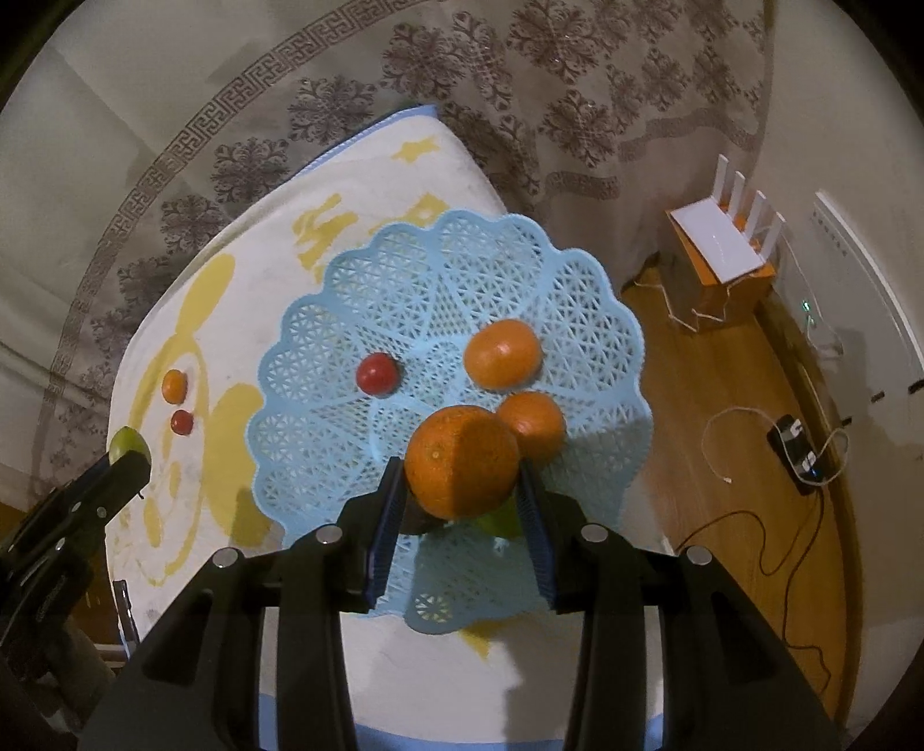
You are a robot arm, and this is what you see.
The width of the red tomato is 28 mm.
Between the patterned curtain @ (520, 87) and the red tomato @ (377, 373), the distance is 414 mm.
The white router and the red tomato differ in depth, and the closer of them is the red tomato.
